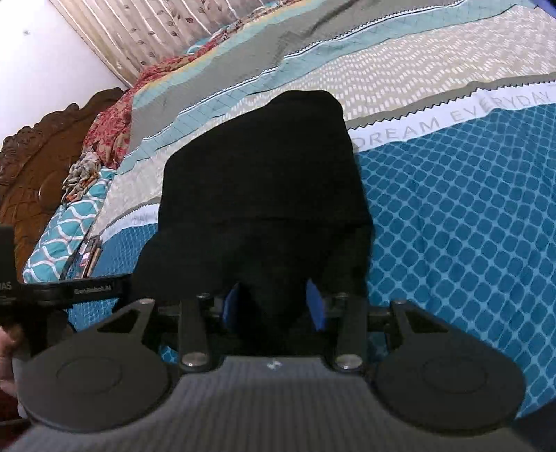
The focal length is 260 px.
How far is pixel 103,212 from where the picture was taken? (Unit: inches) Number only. 28.4
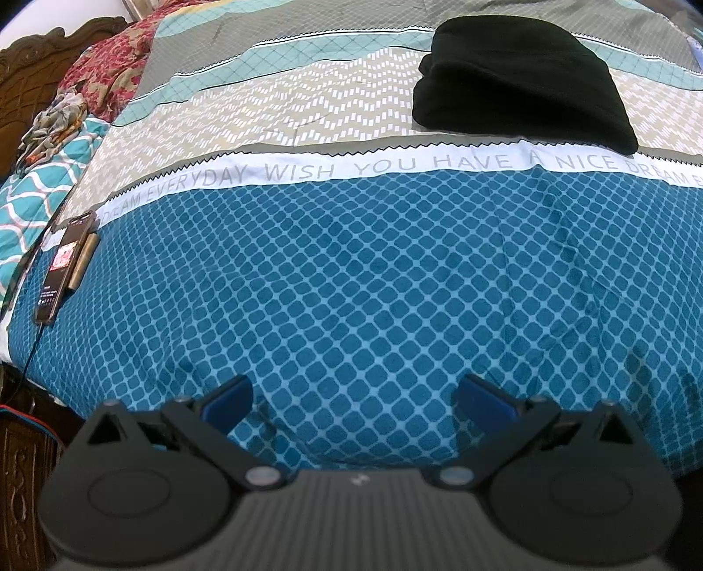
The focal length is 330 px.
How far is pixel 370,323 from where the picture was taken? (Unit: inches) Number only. 7.2
